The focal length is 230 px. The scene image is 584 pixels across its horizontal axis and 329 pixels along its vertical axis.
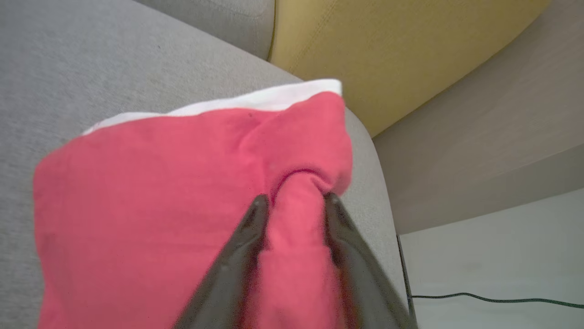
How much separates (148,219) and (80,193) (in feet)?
0.15

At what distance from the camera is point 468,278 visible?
575 mm

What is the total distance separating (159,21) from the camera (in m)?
0.23

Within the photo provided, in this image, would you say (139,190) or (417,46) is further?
(417,46)

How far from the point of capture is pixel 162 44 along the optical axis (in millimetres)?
215

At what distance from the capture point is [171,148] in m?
0.17

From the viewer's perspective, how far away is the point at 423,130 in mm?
474

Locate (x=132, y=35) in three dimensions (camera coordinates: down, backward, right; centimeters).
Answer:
(-13.5, -20.0, -14.6)

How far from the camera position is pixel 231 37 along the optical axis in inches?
14.78

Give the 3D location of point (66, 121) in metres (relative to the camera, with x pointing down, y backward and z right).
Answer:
(-0.041, -0.142, -0.148)

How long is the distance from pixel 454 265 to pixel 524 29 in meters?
0.55

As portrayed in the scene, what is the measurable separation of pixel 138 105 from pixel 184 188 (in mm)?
80

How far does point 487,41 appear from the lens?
337 mm

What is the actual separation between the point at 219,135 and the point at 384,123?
1.419 ft

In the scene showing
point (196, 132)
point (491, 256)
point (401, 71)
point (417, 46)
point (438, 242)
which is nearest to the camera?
point (196, 132)

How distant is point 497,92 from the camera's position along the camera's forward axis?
0.37 m

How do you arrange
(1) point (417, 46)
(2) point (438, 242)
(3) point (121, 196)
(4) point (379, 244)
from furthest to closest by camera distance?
(2) point (438, 242)
(1) point (417, 46)
(4) point (379, 244)
(3) point (121, 196)

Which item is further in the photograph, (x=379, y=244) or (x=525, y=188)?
(x=525, y=188)

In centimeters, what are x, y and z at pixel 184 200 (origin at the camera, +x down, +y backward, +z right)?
(1.2, -15.3, -7.3)

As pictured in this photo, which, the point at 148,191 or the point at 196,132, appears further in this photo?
the point at 196,132

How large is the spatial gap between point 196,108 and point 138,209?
9.8 cm

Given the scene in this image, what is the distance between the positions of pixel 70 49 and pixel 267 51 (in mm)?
335

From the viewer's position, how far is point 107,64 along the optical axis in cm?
17.4
